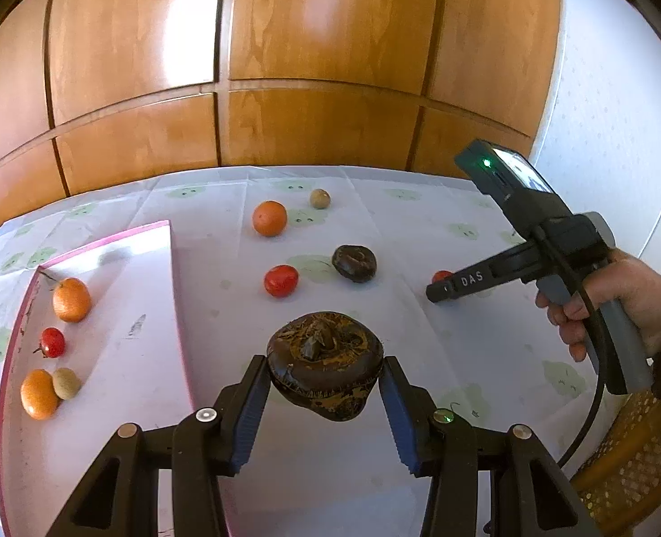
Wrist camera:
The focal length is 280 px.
Question: Depth reading at point (409, 278)? Tell me briefly.
Answer: Around 274 mm.

Question: Please tell me the depth of point (207, 341) as seen from the camera. Tell me briefly.
Answer: Around 187 mm.

Question: What's the depth of point (382, 199) in this frame? Answer in a sentence.
Answer: It's roughly 406 mm from the lens.

Question: Estimate the distance between the camera and point (194, 202). Answer in a sentence.
Answer: I'd say 342 mm.

Question: distance camera point (431, 276)
Tell me briefly.
Answer: Somewhere near 284 mm.

Question: Kindly provide the distance between point (425, 260) and point (431, 276). Tell me briefly.
Answer: Approximately 27 mm.

